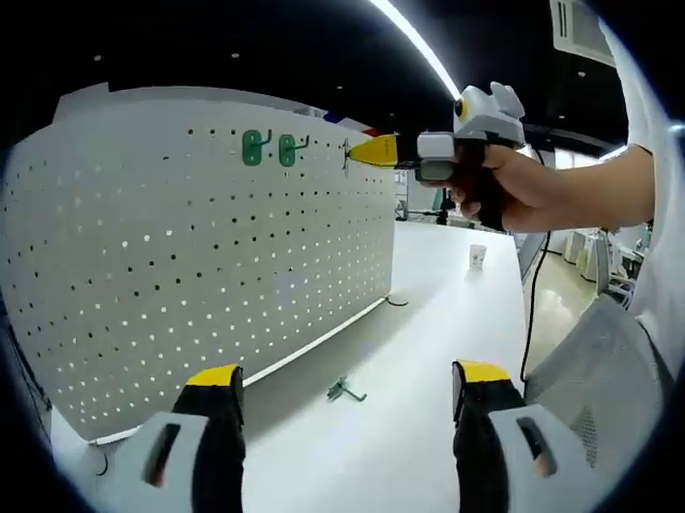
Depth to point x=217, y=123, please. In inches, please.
~7.2 inches
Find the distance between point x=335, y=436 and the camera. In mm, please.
~206 millimeters
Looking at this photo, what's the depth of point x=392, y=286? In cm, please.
~63.0 centimeters
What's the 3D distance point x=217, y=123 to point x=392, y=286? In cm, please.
~56.7 centimeters
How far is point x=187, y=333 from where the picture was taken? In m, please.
~0.203 meters
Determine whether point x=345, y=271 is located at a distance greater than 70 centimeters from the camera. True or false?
false
